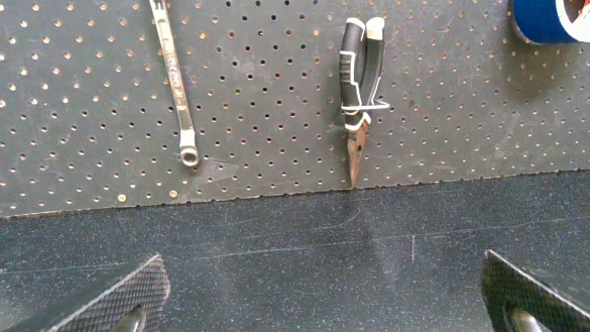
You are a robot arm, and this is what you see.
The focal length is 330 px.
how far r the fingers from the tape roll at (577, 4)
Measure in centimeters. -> roughly 39.3 cm
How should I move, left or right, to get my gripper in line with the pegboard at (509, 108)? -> right
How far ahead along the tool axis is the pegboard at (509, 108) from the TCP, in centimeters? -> roughly 28.6 cm
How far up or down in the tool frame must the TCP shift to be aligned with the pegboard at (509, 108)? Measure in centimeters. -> 4.5 cm down
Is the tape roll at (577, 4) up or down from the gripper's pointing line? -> up
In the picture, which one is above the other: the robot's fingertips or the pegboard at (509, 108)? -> the pegboard at (509, 108)
